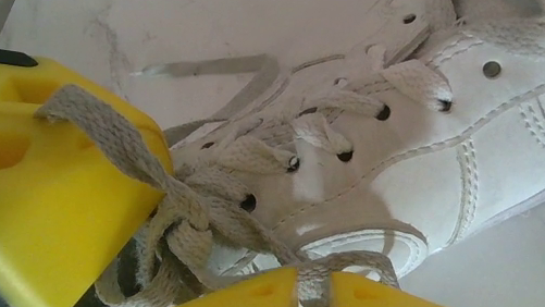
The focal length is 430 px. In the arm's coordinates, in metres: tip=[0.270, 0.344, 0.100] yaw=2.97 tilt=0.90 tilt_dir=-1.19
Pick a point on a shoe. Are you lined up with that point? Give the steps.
Shoe: at (486, 112)
Spot straight below the gripper: (317, 291)
Offset right in the picture ~ 0.037 m
Offset up in the picture ~ 0.039 m
Picture right, in the arm's axes = (cos(yaw), sin(yaw)) = (cos(2.97), sin(2.97)) = (-0.985, 0.171)
Picture up, in the arm's axes = (-sin(yaw), cos(yaw)) = (-0.171, -0.985)
Move = offset right * picture right + offset up * picture up = 0.037 * (-0.985, 0.171) + 0.039 * (-0.171, -0.985) = (-0.043, -0.032) m
Target = tip + move = (0.270, 0.344) + (-0.043, -0.032) = (0.227, 0.312) m
Length of the move = sqrt((-0.043)**2 + (-0.032)**2) = 0.054 m
Lined up (within 0.02 m)? 0.054 >= 0.02, so no
